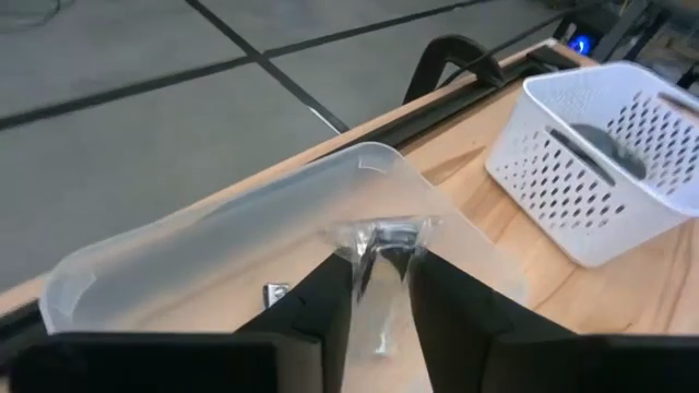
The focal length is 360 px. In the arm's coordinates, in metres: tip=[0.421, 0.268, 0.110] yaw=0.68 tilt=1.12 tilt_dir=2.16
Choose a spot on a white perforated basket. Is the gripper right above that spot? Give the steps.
White perforated basket: pixel (601, 216)
Spot straight below the gripper: (331, 378)
Gap right in the image ~ 0.182 m
Gap up in the image ~ 0.102 m
Image right, in the arm's axes = (cos(yaw), sin(yaw)) = (cos(0.68), sin(0.68)) = (0.778, 0.629)
Image up, in the arm's axes = (-sin(yaw), cos(yaw)) = (-0.629, 0.778)
Move = gap right * image right + gap up * image up = 0.182 * (0.778, 0.629) + 0.102 * (-0.629, 0.778) = (0.077, 0.194) m
Goal = tip + move = (0.421, 0.268) + (0.077, 0.194) = (0.498, 0.462) m
Distance to move = sqrt(0.077**2 + 0.194**2) = 0.209 m
Lined up (within 0.02 m)? 0.209 >= 0.02, so no
